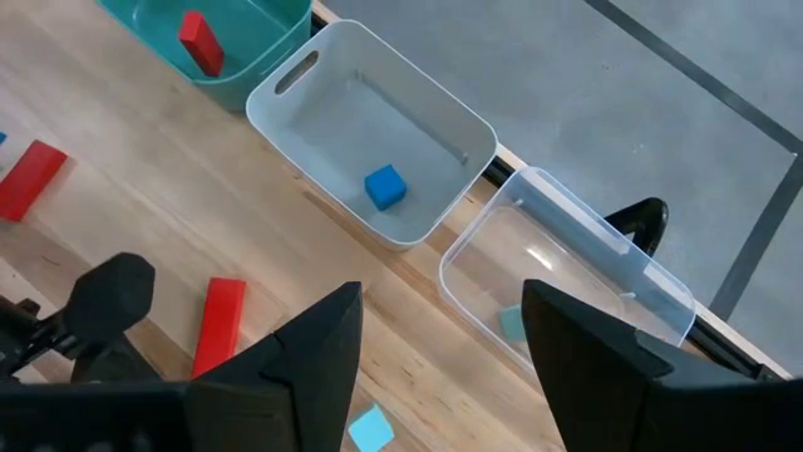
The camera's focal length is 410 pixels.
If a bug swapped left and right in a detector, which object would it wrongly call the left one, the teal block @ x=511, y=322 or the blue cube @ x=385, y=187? the teal block
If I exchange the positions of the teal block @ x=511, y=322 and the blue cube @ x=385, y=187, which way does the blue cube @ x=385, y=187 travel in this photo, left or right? right
